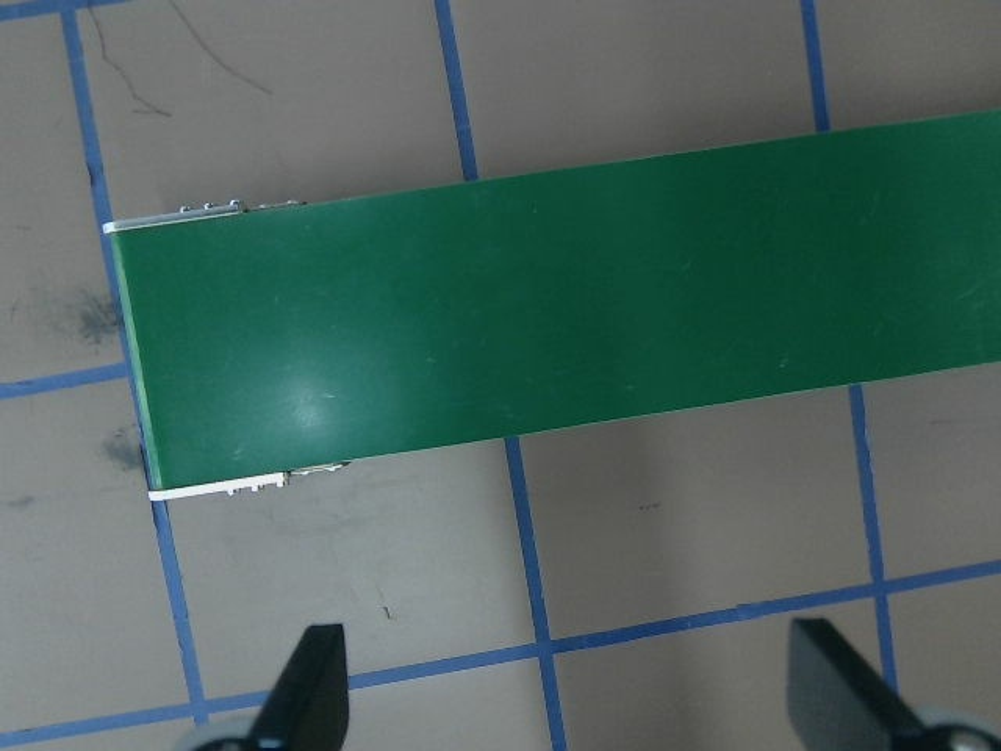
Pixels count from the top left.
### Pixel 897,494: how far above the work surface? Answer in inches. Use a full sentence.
Relative to the work surface, the height of pixel 897,494 is 0.0 inches.

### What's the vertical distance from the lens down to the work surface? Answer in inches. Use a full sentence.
The lens's height over the work surface is 19.4 inches.

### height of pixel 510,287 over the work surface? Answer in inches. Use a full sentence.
Relative to the work surface, the height of pixel 510,287 is 2.8 inches.

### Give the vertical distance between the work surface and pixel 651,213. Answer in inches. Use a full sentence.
Measured up from the work surface, pixel 651,213 is at 2.8 inches.

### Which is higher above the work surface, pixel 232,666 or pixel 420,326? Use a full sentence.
The one that's higher is pixel 420,326.

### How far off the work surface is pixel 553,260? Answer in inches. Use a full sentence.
Relative to the work surface, the height of pixel 553,260 is 2.8 inches.

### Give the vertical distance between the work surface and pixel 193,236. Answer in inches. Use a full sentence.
Relative to the work surface, the height of pixel 193,236 is 2.8 inches.

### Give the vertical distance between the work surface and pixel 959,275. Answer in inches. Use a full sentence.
Relative to the work surface, the height of pixel 959,275 is 2.7 inches.

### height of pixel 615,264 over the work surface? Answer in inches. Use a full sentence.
Measured up from the work surface, pixel 615,264 is at 2.8 inches.

